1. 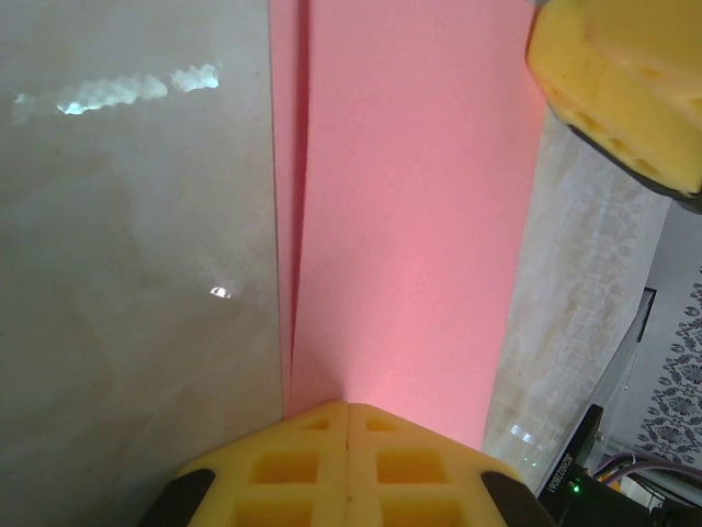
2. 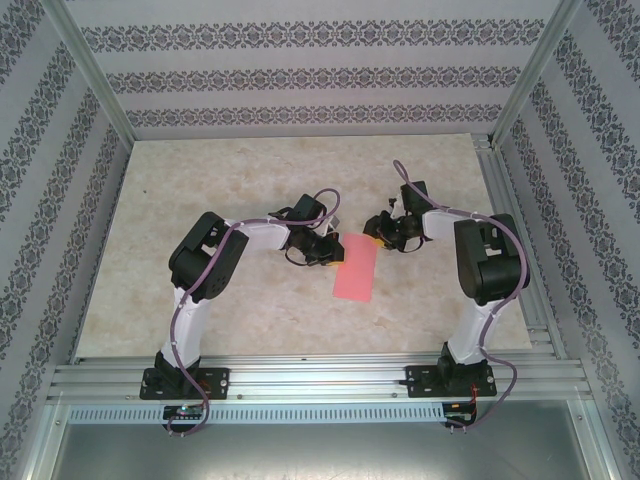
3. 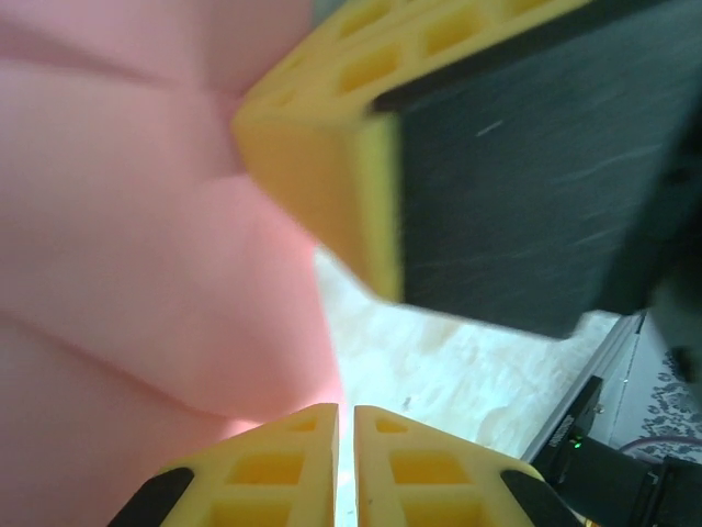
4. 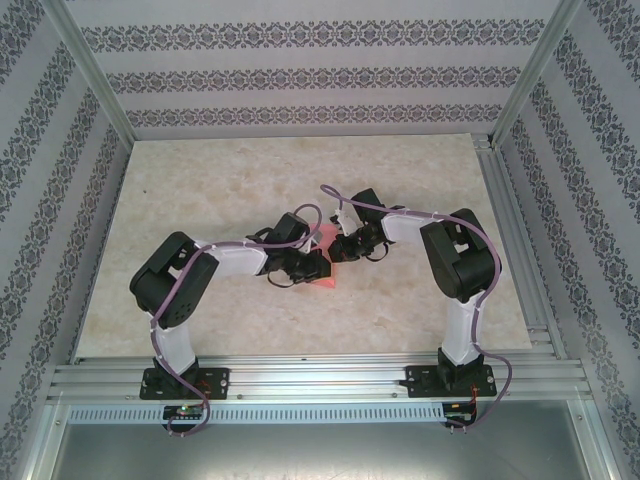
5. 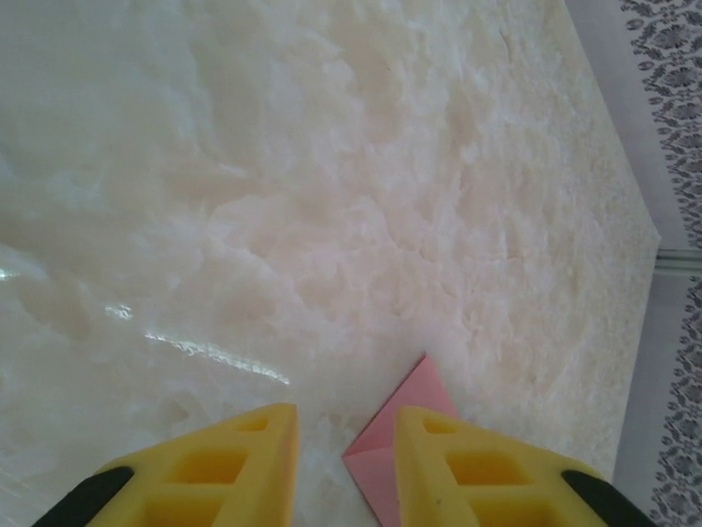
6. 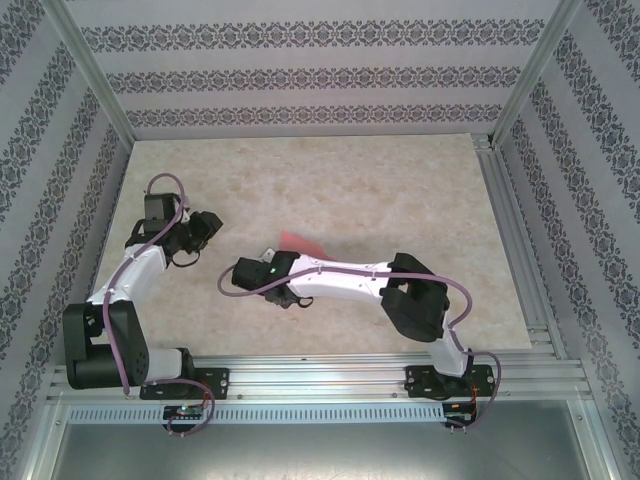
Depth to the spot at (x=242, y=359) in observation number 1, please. About 6.9 centimeters.
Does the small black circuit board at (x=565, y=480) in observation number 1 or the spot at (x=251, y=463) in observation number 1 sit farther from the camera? the small black circuit board at (x=565, y=480) in observation number 1
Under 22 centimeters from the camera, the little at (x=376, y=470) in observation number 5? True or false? false
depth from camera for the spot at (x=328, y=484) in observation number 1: The depth is 6.0 centimeters.
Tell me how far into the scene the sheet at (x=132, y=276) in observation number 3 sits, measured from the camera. Depth: 7.6 centimeters.
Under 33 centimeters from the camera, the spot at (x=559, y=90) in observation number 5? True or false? false
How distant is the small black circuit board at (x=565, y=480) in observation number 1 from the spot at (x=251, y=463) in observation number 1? 36.0 centimeters or so.
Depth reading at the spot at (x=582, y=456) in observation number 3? 34.3 centimeters or so.
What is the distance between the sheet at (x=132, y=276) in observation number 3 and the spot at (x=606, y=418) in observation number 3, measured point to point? About 66.6 centimeters, straight-line.
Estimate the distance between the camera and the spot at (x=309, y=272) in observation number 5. It's roughly 22.8 centimeters from the lens.
